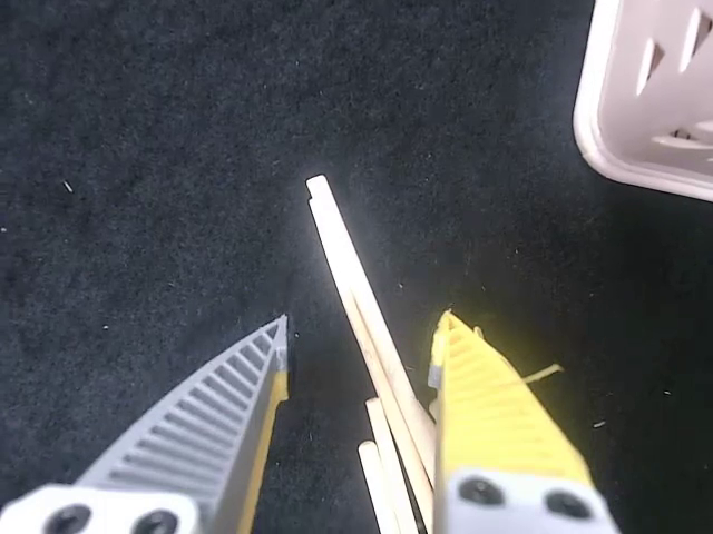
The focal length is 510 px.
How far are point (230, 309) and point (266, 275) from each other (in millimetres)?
16

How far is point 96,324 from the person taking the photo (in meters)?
0.158

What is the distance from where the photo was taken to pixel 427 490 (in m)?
0.155

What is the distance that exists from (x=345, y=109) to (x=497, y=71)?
50mm

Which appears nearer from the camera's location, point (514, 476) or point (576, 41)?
point (514, 476)

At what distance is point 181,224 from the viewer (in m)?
0.159

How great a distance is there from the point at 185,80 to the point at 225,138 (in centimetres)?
2.2

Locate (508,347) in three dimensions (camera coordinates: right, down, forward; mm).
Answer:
(53, 28, 163)

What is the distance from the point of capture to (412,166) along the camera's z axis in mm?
161

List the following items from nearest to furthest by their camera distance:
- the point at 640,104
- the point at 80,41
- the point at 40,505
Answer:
1. the point at 40,505
2. the point at 640,104
3. the point at 80,41

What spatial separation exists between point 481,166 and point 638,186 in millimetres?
51

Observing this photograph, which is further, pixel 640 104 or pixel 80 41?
pixel 80 41

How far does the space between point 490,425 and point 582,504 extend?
0.069 feet

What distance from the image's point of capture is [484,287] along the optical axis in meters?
0.162

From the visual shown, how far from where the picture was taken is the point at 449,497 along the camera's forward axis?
74mm

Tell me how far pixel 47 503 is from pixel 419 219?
121mm

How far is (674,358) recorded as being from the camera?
0.165 meters

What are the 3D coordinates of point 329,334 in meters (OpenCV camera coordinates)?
(-0.005, 0.024, 0.160)

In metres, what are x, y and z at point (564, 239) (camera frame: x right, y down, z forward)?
(0.071, -0.007, 0.163)

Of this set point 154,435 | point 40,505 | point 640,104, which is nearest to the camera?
point 40,505

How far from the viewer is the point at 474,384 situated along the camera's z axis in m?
0.105

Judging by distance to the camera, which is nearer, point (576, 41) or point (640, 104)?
point (640, 104)

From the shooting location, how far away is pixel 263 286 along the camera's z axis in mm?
160
